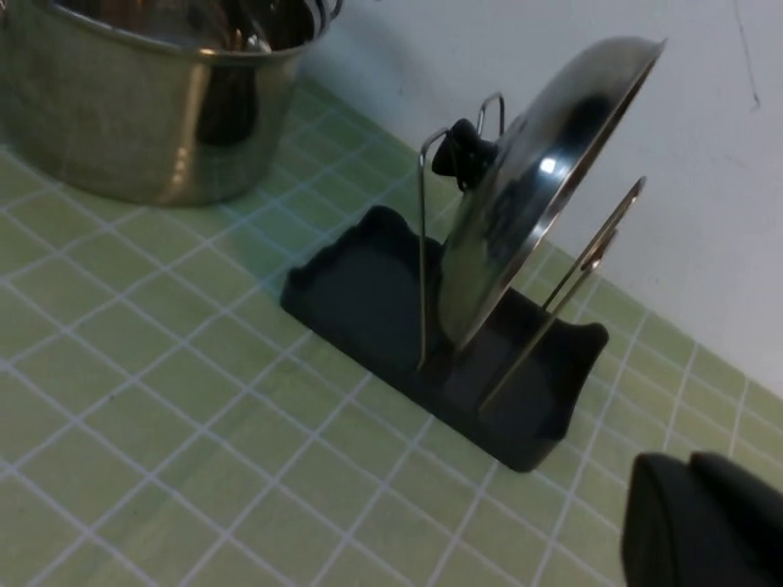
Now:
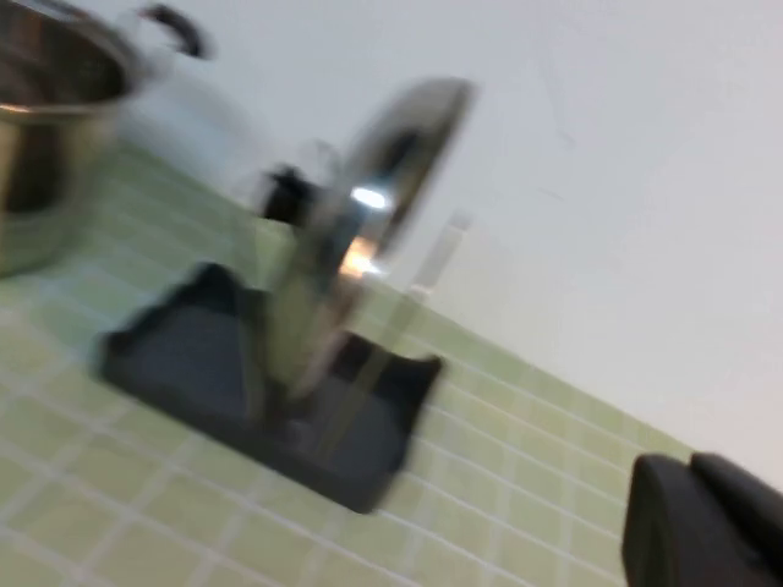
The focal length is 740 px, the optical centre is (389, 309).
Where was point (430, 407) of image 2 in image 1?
[590, 378]
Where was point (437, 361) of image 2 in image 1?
[602, 331]
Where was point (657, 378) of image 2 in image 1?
out of view
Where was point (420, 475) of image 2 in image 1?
[575, 444]
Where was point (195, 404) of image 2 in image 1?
[368, 344]
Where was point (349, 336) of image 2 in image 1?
[513, 295]
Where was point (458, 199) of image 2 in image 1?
[642, 165]
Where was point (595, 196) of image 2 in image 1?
out of view
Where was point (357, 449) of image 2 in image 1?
[515, 408]
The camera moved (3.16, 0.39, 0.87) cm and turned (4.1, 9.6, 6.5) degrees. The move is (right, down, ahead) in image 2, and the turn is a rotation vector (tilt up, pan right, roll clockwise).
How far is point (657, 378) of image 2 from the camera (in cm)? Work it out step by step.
Match in image 1: out of view, so can't triangulate
Depth: about 65.5 cm
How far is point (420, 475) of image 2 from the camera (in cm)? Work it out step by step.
Match in image 1: (575, 444)
Lens distortion: small
Corrected for the turn = (575, 444) rotated by (-4.1, -9.6, -6.5) degrees = (466, 480)
Shift in x = 466 - 420 = 46 px
Pixels from centre = 466 - 389 = 77 px
Depth = (focal length * move right - pixels from centre * move ahead) / shift = (740 * 3.16 - 77 * 0.87) / 46 = (2338.4 - 66.99) / 46 = 2271.41 / 46 = 49.4 cm
